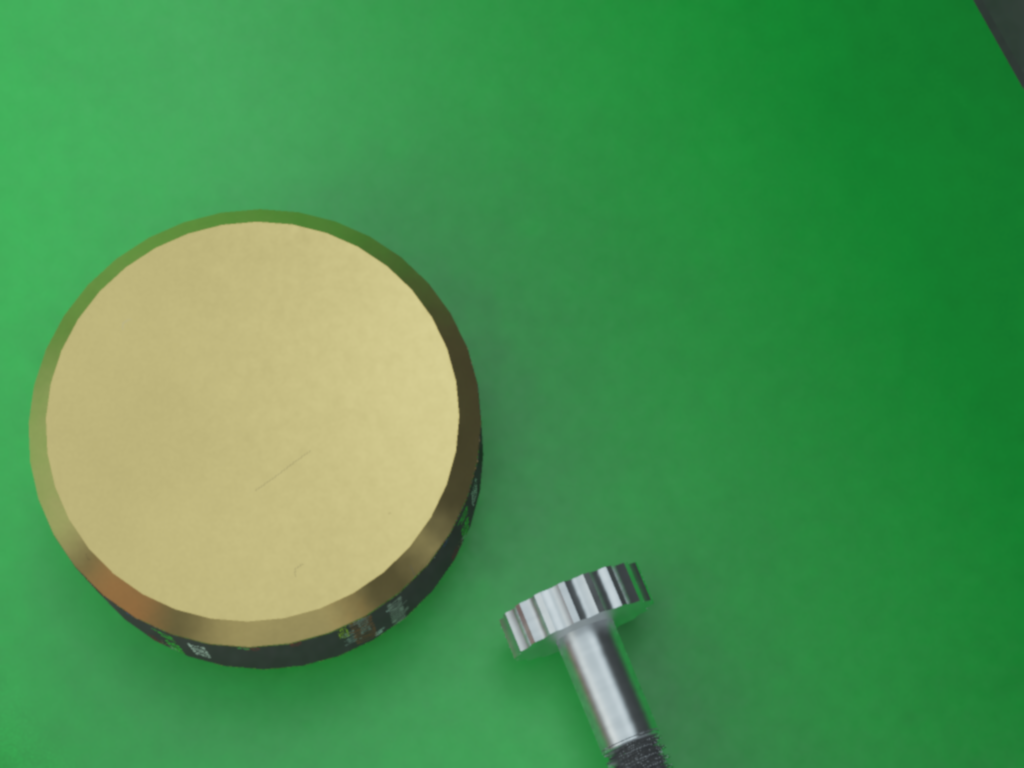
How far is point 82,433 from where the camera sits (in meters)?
0.447

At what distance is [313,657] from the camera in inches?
18.12

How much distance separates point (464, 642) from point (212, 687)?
5.0 centimetres

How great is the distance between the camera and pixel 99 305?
0.454 metres

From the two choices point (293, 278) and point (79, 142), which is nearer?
point (293, 278)

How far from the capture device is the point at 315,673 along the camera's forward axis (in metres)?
0.470

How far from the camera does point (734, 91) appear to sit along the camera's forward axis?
0.503 meters

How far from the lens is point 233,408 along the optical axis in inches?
17.65

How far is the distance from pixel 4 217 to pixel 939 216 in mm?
193

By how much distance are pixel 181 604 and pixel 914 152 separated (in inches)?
7.06

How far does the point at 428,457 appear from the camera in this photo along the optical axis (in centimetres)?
44.6

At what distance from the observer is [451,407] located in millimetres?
448

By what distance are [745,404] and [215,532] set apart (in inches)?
4.43

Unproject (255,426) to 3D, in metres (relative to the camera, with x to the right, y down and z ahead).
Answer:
(-0.048, 0.008, 0.447)

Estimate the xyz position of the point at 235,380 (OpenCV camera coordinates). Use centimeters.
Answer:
(-5.2, -0.1, 45.0)

